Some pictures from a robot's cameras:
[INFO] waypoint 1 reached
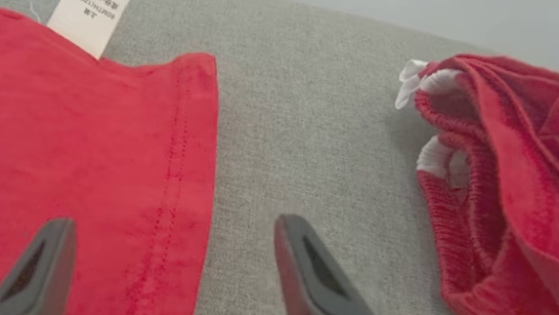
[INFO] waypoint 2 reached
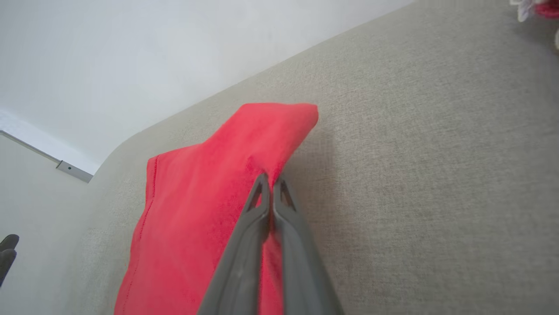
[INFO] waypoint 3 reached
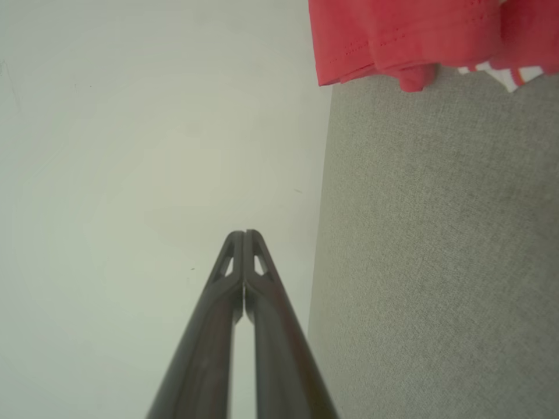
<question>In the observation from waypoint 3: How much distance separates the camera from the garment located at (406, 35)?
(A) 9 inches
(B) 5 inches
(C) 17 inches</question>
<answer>B</answer>
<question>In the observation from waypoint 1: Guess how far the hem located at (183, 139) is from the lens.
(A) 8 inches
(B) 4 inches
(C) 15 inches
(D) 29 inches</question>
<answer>A</answer>
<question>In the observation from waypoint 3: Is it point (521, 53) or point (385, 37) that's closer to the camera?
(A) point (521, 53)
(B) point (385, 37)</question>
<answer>A</answer>
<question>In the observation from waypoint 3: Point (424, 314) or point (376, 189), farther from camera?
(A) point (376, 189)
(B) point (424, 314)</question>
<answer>A</answer>
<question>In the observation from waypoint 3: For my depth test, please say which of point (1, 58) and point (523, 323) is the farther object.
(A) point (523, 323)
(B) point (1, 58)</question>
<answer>B</answer>
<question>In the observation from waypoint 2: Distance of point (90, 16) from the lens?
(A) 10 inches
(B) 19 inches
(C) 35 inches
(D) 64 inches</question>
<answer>B</answer>
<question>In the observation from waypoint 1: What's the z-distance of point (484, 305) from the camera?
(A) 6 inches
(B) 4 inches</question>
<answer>A</answer>
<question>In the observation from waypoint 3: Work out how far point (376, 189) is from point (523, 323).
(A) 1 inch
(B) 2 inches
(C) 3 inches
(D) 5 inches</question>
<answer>D</answer>
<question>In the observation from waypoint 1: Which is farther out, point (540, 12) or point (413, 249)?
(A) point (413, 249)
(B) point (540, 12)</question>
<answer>B</answer>
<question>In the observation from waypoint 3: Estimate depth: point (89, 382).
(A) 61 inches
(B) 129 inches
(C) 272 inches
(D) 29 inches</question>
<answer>D</answer>
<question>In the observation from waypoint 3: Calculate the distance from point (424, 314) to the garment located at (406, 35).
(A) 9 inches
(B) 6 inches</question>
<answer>B</answer>
